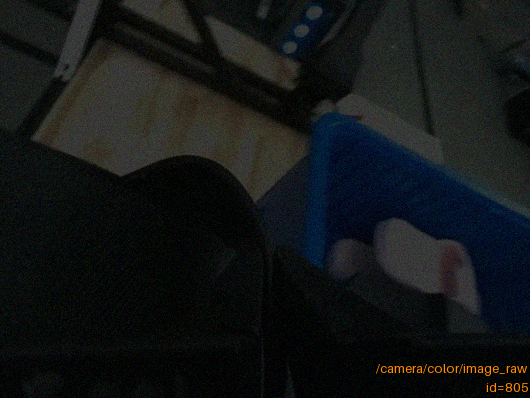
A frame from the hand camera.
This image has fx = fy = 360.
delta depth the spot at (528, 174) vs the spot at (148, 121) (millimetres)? Roughly 2585 mm.
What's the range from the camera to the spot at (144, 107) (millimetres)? Roughly 559 mm.
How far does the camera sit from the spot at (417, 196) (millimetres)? Roughly 515 mm.
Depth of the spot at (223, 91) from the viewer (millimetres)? Roughly 649 mm.
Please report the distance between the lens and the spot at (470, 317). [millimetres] Roughly 493 mm.
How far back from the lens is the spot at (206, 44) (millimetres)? Roughly 588 mm.
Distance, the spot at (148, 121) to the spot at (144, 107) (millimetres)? Roughly 28 mm.
